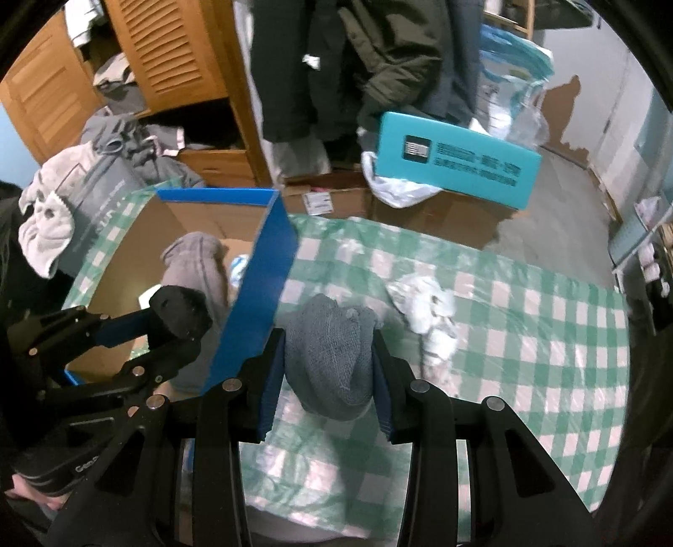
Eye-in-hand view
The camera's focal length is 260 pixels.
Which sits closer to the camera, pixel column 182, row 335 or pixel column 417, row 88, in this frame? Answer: Pixel column 182, row 335.
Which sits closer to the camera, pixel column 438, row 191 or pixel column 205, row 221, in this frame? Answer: Pixel column 205, row 221.
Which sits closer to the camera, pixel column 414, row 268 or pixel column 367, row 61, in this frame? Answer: Pixel column 414, row 268.
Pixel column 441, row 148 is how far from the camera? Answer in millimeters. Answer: 414 millimeters.
